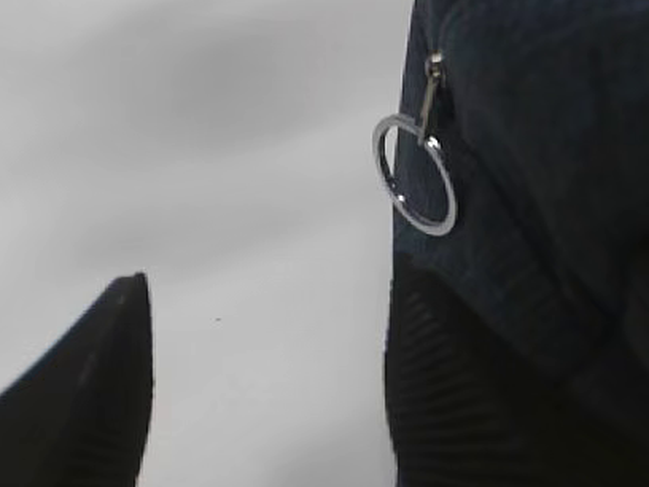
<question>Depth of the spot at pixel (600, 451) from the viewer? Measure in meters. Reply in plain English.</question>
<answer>In camera coordinates, the spot at pixel (600, 451) has a depth of 0.077 meters.</answer>
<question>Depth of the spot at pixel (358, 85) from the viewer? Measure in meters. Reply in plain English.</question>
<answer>In camera coordinates, the spot at pixel (358, 85) has a depth of 0.303 meters.</answer>
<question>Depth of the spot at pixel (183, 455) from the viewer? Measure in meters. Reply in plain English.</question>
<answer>In camera coordinates, the spot at pixel (183, 455) has a depth of 0.219 meters.</answer>
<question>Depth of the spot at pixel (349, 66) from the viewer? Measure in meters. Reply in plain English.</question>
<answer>In camera coordinates, the spot at pixel (349, 66) has a depth of 0.310 meters.</answer>
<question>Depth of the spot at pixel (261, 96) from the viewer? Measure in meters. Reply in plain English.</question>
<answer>In camera coordinates, the spot at pixel (261, 96) has a depth of 0.299 meters.</answer>
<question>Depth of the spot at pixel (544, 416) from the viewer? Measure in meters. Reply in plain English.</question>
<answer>In camera coordinates, the spot at pixel (544, 416) has a depth of 0.083 meters.</answer>
